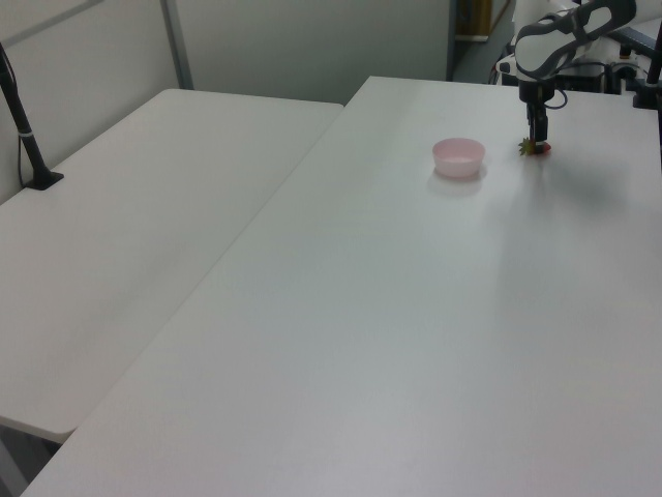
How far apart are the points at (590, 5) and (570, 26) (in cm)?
4.8
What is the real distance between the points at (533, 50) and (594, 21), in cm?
12.7
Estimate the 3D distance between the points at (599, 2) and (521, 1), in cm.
22.8
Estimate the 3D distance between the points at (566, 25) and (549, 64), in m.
0.082
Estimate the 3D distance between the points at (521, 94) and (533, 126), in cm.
7.7
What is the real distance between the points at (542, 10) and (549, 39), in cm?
13.3
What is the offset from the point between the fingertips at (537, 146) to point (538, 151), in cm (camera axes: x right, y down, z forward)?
-1.1, 1.8, -3.9
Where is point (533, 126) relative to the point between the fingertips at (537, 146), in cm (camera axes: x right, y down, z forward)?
-3.0, -3.4, -6.2
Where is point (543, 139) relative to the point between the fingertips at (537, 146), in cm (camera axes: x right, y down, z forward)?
-1.2, -0.3, -7.7
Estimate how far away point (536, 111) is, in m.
1.376
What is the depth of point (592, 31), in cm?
108.6
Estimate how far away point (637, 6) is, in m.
1.025
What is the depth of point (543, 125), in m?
1.365
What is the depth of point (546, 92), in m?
1.354
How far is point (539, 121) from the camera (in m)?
1.359
